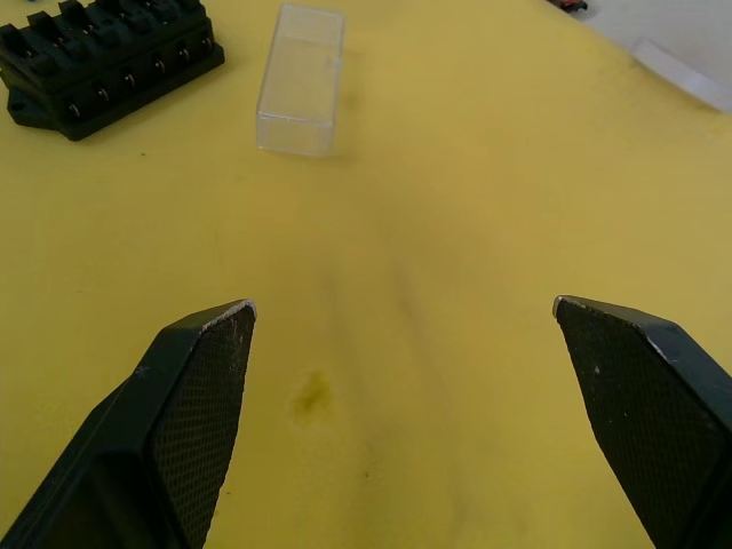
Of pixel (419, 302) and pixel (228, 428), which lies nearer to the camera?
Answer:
pixel (228, 428)
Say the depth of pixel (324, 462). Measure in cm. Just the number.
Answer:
14.7
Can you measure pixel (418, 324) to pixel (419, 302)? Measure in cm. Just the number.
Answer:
1.0
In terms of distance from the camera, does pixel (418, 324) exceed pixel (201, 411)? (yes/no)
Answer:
Yes
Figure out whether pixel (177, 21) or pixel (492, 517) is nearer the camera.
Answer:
pixel (492, 517)
